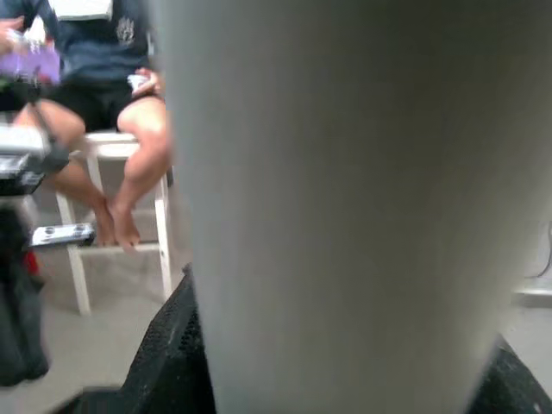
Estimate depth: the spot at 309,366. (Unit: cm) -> about 6.3 centimeters
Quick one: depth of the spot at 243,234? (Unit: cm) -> about 6.0 centimeters
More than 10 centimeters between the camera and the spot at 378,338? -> no
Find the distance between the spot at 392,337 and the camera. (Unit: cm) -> about 6.1 centimeters
